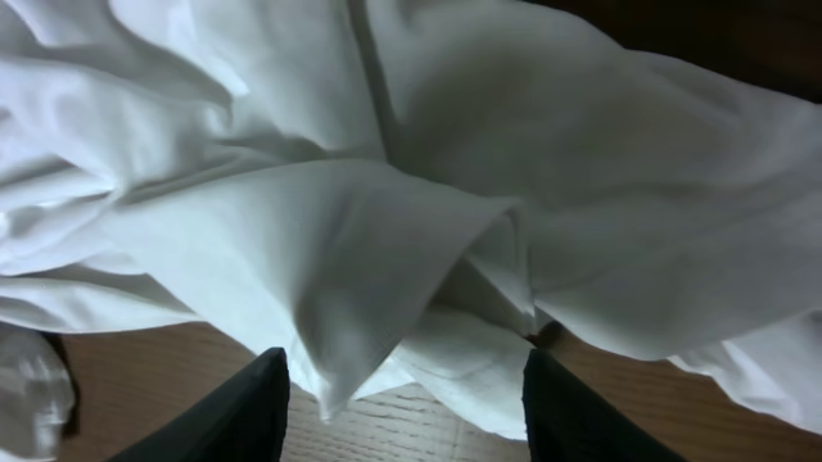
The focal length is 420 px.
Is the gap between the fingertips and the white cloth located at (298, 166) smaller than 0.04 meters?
No.
